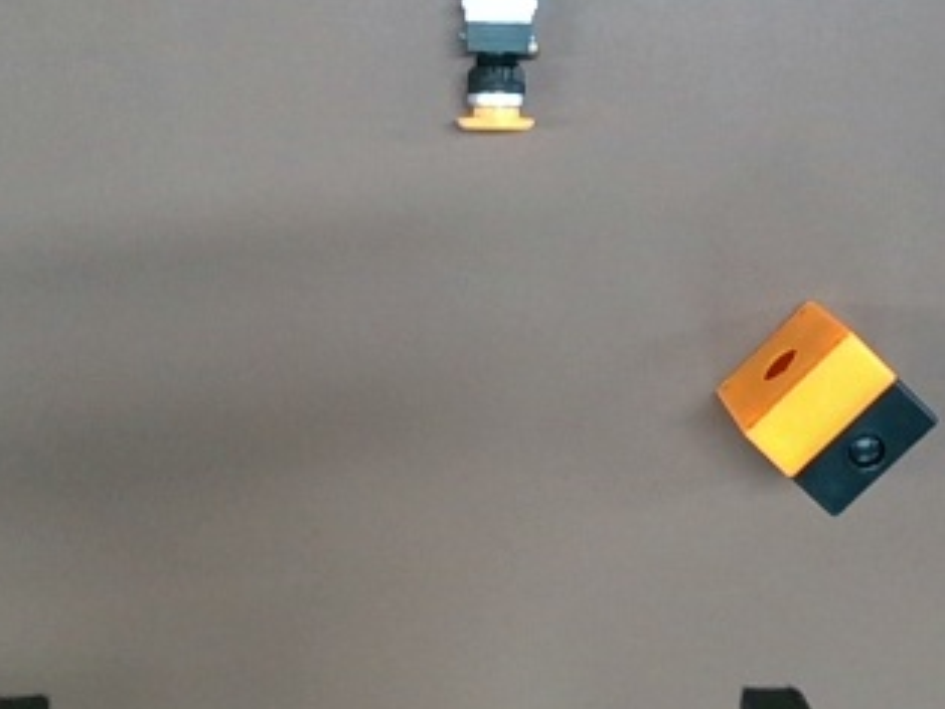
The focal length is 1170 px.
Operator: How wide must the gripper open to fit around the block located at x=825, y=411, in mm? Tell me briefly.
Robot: The block located at x=825, y=411 has a width of 89 mm.
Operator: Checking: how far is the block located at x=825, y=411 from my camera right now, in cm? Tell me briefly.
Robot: From the viewpoint of this photo, the block located at x=825, y=411 is 56.3 cm away.
